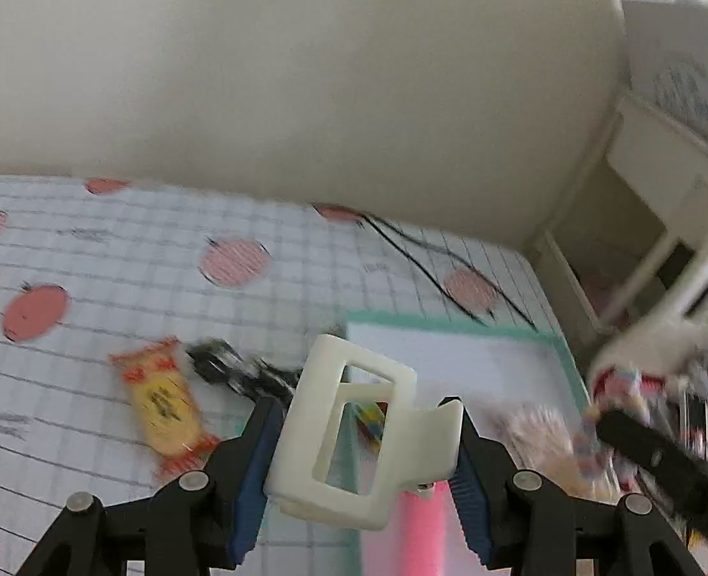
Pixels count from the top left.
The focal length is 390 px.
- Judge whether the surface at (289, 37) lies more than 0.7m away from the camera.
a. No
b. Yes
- a
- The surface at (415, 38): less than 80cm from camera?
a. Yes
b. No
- a
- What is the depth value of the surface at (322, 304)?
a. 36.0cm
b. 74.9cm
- a
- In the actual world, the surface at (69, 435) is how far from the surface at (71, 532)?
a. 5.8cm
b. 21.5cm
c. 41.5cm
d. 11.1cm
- b
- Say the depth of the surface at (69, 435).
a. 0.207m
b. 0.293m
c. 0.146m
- a
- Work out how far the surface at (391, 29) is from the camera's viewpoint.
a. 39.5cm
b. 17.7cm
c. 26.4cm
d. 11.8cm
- a
